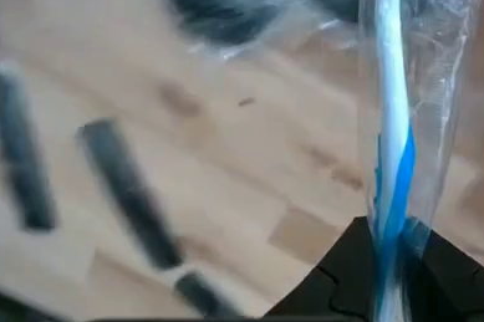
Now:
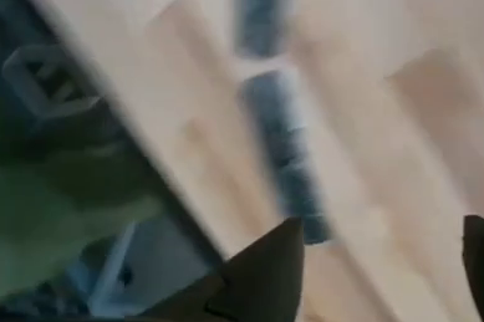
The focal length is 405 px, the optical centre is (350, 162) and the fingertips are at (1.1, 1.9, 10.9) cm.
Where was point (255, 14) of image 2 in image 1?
[153, 241]
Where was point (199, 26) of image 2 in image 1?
[122, 264]
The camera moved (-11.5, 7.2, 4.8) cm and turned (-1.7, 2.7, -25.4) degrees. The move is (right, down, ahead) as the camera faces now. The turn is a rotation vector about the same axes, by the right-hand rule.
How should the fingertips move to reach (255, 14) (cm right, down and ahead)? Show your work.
Match in image 1: (153, 241)
Lens distortion: small
Corrected for the turn = (153, 241) rotated by (1.7, -2.7, 25.4) degrees = (117, 133)
Disparity in x = 117 - 255 = -138 px
Pixels from centre = 117 - 350 = -233 px
Depth = (focal length * move right - pixels from centre * move ahead) / disparity = (405 * (-11.5) - (-233) * 4.8) / (-138) = (-4657.5 - (-1118.4)) / (-138) = -3539.1 / (-138) = 25.6 cm
Right of the camera = (x - centre x) * depth / focal length = (255 - 350) * 25.6 / 405 = -6.0 cm
Down from the camera = (y - centre y) * depth / focal length = (14 - 162) * 25.6 / 405 = -9.4 cm
From the fingertips = (right, down, depth) - fingertips = (-6.0, -9.4, 25.6) - (1.1, 1.9, 10.9) = (-7.1, -11.3, 14.7) cm
Between the fingers? no
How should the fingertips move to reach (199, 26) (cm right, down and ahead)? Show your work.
Match in image 1: (122, 264)
Lens distortion: small
Corrected for the turn = (122, 264) rotated by (1.7, -2.7, 25.4) degrees = (78, 140)
Disparity in x = 78 - 199 = -121 px
Pixels from centre = 78 - 350 = -272 px
Depth = (focal length * move right - pixels from centre * move ahead) / disparity = (405 * (-11.5) - (-272) * 4.8) / (-121) = (-4657.5 - (-1305.6)) / (-121) = -3351.9 / (-121) = 27.7 cm
Right of the camera = (x - centre x) * depth / focal length = (199 - 350) * 27.7 / 405 = -10.3 cm
Down from the camera = (y - centre y) * depth / focal length = (26 - 162) * 27.7 / 405 = -9.3 cm
From the fingertips = (right, down, depth) - fingertips = (-10.3, -9.3, 27.7) - (1.1, 1.9, 10.9) = (-11.4, -11.2, 16.8) cm
Between the fingers? no
